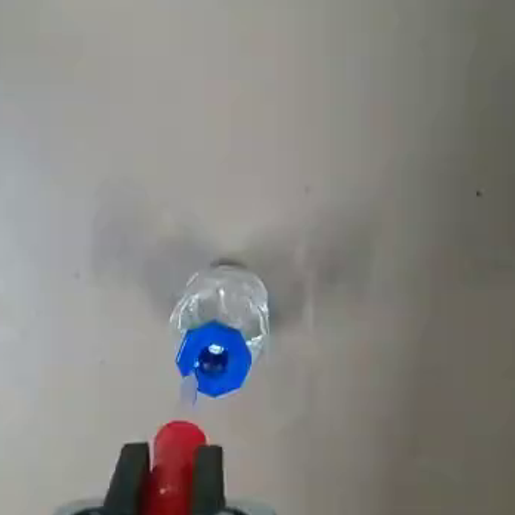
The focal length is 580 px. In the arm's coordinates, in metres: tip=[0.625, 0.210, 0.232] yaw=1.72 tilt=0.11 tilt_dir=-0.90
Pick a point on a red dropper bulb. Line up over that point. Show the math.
Red dropper bulb: pixel (173, 468)
Spot straight below the gripper: (174, 472)
Error right in the picture ~ 0.002 m
Error up in the picture ~ 0.007 m
Picture right, in the arm's axes = (cos(yaw), sin(yaw)) = (cos(1.72), sin(1.72)) = (-0.149, 0.989)
Picture up, in the arm's axes = (-sin(yaw), cos(yaw)) = (-0.989, -0.149)
Move = error right * picture right + error up * picture up = 0.002 * (-0.149, 0.989) + 0.007 * (-0.989, -0.149) = (-0.007, 0.001) m
Target = tip + move = (0.625, 0.210) + (-0.007, 0.001) = (0.618, 0.211) m
Distance to move = sqrt((-0.007)**2 + 0.001**2) = 0.007 m
Lined up before the move (within 0.02 m)? 0.007 < 0.02, so yes
